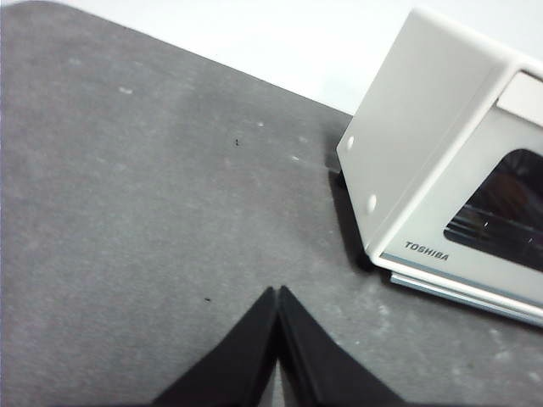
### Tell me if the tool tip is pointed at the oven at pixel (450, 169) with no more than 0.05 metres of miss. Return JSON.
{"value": false}

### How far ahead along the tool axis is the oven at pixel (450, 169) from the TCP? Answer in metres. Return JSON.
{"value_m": 0.164}

